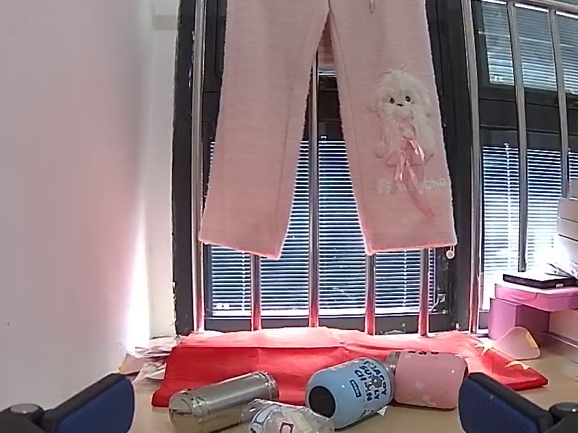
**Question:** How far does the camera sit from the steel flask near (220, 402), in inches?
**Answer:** 25.1 inches

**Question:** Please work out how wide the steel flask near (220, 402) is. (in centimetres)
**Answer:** 6.1 centimetres

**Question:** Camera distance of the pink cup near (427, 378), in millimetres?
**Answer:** 698 millimetres

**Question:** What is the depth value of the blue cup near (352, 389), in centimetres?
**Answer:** 63.7 centimetres

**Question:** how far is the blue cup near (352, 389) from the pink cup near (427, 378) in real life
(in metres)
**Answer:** 0.130 metres

